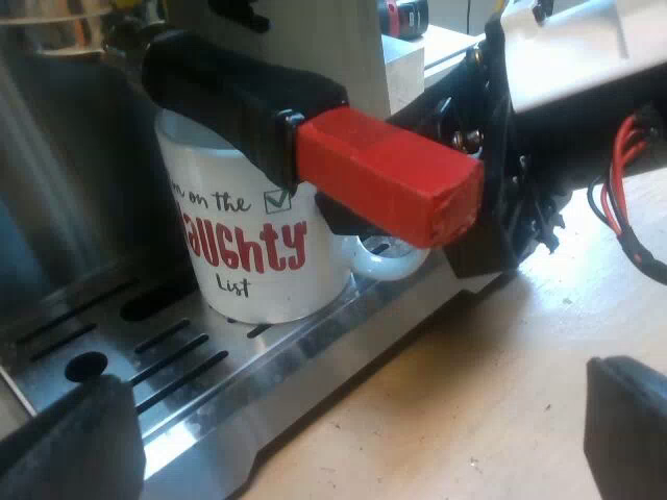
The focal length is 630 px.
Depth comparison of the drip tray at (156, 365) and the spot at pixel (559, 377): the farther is the spot at pixel (559, 377).
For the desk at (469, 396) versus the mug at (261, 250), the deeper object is the desk.
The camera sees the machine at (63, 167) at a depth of 305 mm.
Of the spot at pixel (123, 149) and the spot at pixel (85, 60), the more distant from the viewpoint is the spot at pixel (123, 149).
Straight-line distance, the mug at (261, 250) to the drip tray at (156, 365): 74 mm.
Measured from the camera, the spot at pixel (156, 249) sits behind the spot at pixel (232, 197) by 95 mm.
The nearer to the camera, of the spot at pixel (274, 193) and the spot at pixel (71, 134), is the spot at pixel (274, 193).
